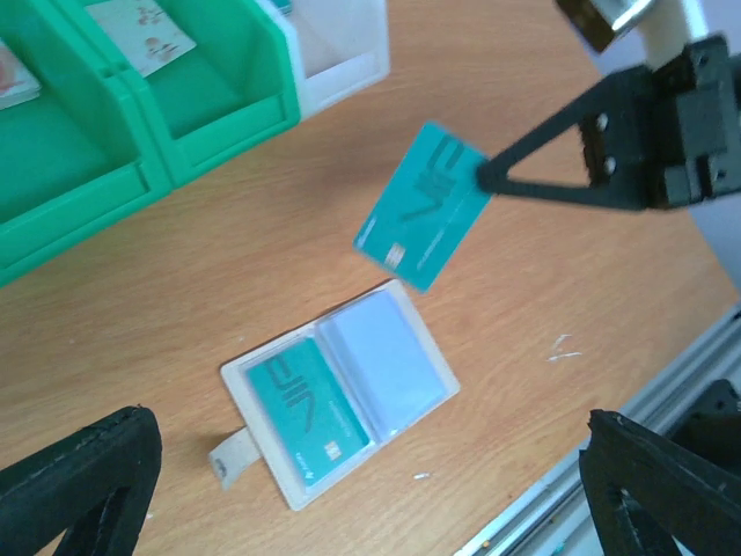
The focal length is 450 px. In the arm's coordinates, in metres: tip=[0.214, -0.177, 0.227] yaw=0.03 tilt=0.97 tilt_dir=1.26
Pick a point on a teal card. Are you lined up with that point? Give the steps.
Teal card: at (431, 203)
Where the gripper would land if it went straight down: (224, 465)
Offset right in the image ≈ 0.078 m
Offset up in the image ≈ 0.134 m
Image right, in the arm's axes = (cos(yaw), sin(yaw)) = (cos(0.03), sin(0.03)) = (1.000, 0.030)
Image up, in the arm's axes = (-sin(yaw), cos(yaw)) = (-0.030, 1.000)
Move = offset right × image right + offset up × image up = 0.078 × (1.000, 0.030) + 0.134 × (-0.030, 1.000) = (0.074, 0.136) m
New position = tip + move = (0.214, -0.177) + (0.074, 0.136) = (0.288, -0.041) m
Distance to move = √(0.074² + 0.136²) = 0.155 m
Lined up (within 0.02 m)? 0.155 ≥ 0.02, so no
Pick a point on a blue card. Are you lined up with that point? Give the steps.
Blue card: at (395, 381)
Where the gripper would land if it went straight down: (224, 465)
Offset right in the image ≈ 0.120 m
Offset up in the image ≈ 0.062 m
Image right, in the arm's axes = (cos(yaw), sin(yaw)) = (cos(0.03), sin(0.03)) = (1.000, 0.030)
Image up, in the arm's axes = (-sin(yaw), cos(yaw)) = (-0.030, 1.000)
Move = offset right × image right + offset up × image up = 0.120 × (1.000, 0.030) + 0.062 × (-0.030, 1.000) = (0.118, 0.066) m
New position = tip + move = (0.214, -0.177) + (0.118, 0.066) = (0.332, -0.111) m
Distance to move = √(0.118² + 0.066²) = 0.135 m
Lined up (within 0.02 m)? 0.135 ≥ 0.02, so no
